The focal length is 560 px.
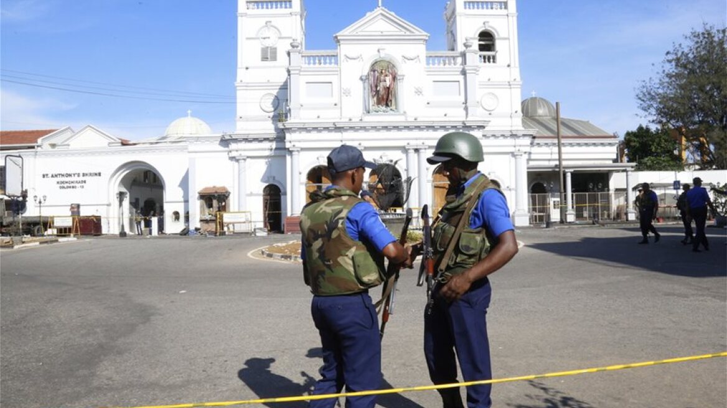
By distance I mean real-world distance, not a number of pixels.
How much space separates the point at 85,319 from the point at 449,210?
19.7 feet

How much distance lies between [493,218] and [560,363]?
2.21 metres

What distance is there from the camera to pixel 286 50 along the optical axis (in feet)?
120

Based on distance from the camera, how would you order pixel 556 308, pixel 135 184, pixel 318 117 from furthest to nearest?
pixel 135 184
pixel 318 117
pixel 556 308

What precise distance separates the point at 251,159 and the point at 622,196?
24.8 meters

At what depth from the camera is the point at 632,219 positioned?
35.8m

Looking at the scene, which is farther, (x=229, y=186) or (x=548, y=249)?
(x=229, y=186)

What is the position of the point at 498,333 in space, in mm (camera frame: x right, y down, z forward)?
(1430, 1371, 5910)

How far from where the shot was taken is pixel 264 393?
4.25 metres

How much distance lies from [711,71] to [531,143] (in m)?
11.5

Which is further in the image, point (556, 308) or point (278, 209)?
point (278, 209)

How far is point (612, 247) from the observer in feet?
49.2

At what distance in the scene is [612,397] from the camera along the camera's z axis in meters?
3.93

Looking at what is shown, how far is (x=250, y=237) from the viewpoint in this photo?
86.8 feet

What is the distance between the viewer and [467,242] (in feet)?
10.6

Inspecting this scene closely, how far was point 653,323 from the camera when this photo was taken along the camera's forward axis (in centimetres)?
608

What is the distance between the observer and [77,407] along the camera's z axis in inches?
161

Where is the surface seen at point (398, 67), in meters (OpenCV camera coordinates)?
(2.09, -8.25, 33.81)

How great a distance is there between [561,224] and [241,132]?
20533 mm

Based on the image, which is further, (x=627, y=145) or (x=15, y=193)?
(x=627, y=145)

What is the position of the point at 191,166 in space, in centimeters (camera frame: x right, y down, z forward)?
(-1082, -233, 3519)

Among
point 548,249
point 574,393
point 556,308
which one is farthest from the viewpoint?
point 548,249

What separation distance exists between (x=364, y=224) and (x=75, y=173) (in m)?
39.0
